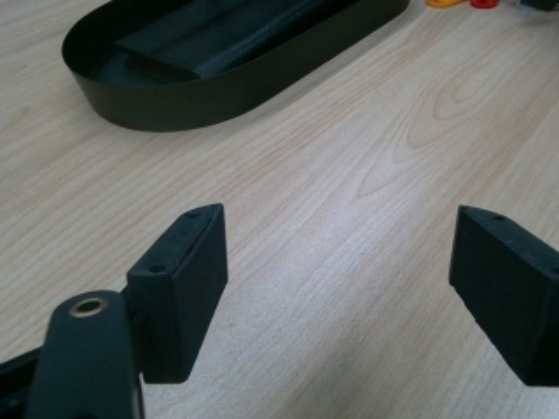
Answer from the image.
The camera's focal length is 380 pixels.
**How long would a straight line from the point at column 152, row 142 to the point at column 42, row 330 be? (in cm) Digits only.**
11.5

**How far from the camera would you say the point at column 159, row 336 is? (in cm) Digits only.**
7.1

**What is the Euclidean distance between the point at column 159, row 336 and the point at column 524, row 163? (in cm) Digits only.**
19.2

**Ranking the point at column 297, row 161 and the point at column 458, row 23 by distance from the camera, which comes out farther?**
point at column 458, row 23

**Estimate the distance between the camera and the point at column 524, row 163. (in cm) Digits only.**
18.5

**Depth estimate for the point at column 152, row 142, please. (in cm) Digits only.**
22.8

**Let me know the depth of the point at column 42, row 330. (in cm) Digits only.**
15.7

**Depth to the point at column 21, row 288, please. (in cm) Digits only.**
17.1

